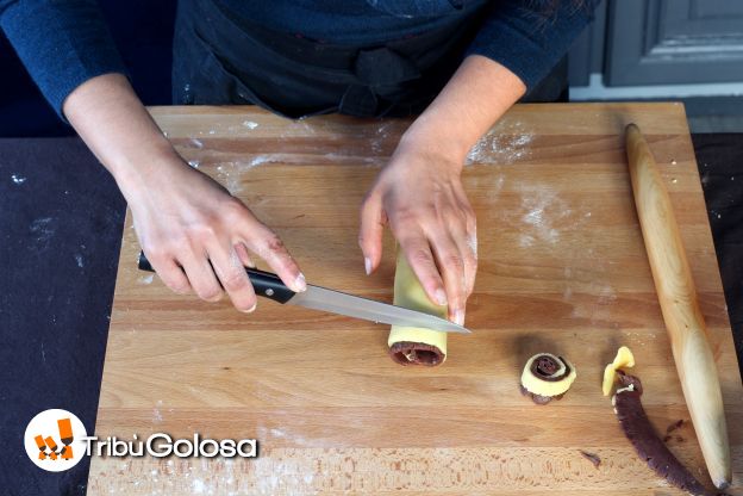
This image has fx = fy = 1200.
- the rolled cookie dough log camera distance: 95.1 cm
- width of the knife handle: 2.0 cm
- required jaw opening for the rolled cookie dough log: 4.4 cm
